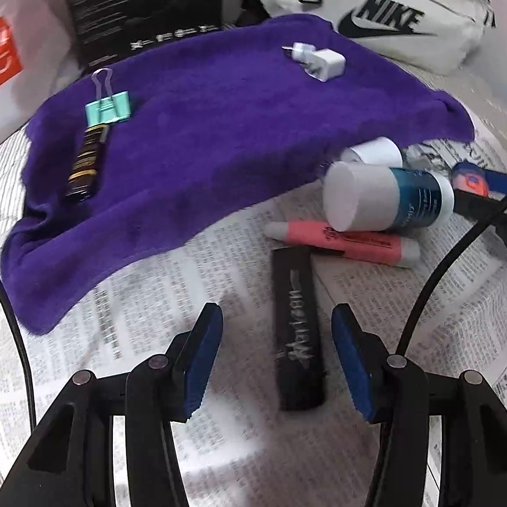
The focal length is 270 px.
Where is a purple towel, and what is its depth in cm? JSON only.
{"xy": [202, 147], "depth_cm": 17.5}
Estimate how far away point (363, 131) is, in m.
0.155
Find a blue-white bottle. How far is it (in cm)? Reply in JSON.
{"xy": [387, 199], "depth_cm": 11.8}
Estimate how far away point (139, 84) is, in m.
0.213
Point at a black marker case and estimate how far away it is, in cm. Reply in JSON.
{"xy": [297, 331], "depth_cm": 11.4}
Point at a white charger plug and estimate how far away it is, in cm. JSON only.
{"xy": [323, 61], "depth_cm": 21.3}
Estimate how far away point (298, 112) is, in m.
0.200
